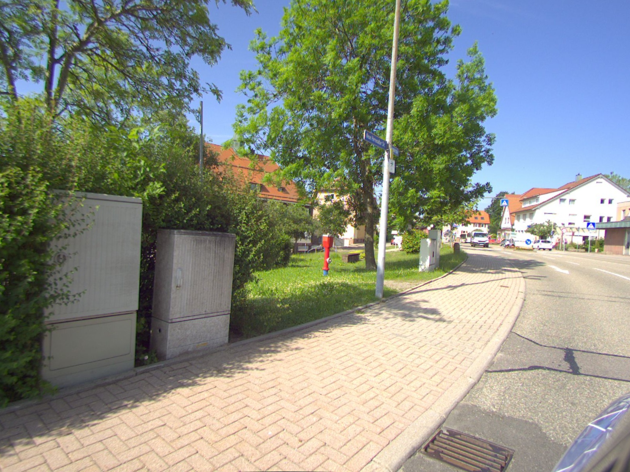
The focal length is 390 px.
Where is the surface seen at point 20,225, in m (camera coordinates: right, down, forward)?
(-2.01, -0.07, 2.53)

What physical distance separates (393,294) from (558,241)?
74.1m

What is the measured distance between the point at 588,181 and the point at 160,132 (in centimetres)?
8152

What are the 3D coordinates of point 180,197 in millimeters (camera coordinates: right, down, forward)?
(-1436, -392, 4069)

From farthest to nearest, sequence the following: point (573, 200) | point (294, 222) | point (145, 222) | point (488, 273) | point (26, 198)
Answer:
point (573, 200), point (294, 222), point (488, 273), point (145, 222), point (26, 198)

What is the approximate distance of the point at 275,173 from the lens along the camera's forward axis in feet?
42.5

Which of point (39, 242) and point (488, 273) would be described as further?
point (488, 273)

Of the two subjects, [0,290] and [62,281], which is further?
[62,281]

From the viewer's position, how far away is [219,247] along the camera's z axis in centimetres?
409

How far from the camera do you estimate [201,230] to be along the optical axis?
4.29 meters

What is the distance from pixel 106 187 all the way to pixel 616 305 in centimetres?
1006

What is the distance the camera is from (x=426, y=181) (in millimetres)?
12525

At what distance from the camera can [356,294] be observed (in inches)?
315

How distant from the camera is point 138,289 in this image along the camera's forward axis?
171 inches

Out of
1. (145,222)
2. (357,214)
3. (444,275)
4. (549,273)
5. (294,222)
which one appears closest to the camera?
(145,222)

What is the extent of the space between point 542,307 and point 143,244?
777cm

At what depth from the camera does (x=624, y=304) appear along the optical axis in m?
8.86

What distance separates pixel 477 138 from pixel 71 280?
15.5 metres

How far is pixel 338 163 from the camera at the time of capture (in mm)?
12833

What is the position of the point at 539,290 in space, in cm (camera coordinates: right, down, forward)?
(581, 136, 1064)

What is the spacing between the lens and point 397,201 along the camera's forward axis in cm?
1217

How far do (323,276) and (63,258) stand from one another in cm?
880

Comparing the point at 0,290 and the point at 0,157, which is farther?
the point at 0,157
